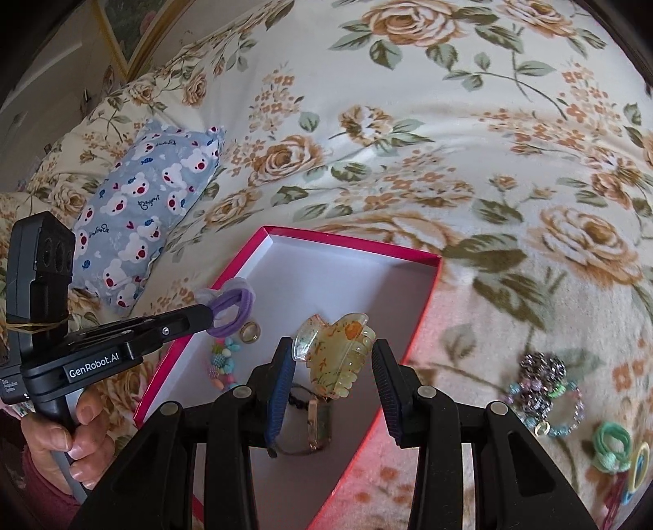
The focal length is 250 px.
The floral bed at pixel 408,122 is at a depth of 36 centimeters.
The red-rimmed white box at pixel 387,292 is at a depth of 21 centimeters.
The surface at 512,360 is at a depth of 14 centimeters.
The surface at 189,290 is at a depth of 35 centimeters.
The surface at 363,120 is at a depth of 37 centimeters.
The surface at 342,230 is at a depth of 30 centimeters.
